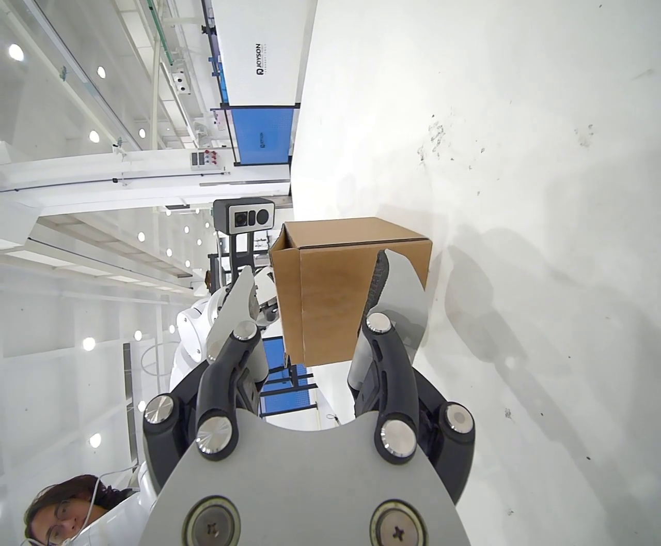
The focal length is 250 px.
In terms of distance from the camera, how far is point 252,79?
2.574m

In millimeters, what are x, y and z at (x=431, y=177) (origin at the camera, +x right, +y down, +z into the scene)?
(66, -49, 143)

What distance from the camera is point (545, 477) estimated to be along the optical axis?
0.085 metres

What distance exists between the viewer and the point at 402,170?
0.569 ft

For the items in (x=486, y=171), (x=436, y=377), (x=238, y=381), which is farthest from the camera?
(x=436, y=377)

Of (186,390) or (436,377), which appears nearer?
(186,390)

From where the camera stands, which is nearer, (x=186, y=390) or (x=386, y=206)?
(x=186, y=390)

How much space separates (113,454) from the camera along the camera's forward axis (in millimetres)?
3554

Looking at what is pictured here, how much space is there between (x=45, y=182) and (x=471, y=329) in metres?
4.626

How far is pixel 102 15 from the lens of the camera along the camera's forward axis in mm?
3350

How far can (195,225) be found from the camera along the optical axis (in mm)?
5694

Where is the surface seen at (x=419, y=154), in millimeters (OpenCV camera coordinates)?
(63, -66, 152)

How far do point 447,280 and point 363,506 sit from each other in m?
0.119

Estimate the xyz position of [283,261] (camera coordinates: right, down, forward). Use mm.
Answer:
(-19, 0, 129)

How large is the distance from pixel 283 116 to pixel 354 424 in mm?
3537

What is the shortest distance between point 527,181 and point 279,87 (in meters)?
3.238

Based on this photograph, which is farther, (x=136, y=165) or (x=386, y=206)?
(x=136, y=165)

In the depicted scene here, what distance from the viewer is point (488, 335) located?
0.113 metres

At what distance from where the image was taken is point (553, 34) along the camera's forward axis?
0.229 feet

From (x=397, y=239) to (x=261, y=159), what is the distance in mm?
3901

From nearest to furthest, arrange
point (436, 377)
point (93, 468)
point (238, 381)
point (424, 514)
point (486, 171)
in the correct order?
1. point (424, 514)
2. point (238, 381)
3. point (486, 171)
4. point (436, 377)
5. point (93, 468)

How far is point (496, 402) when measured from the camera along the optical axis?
11.0 centimetres

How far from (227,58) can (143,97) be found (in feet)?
9.965
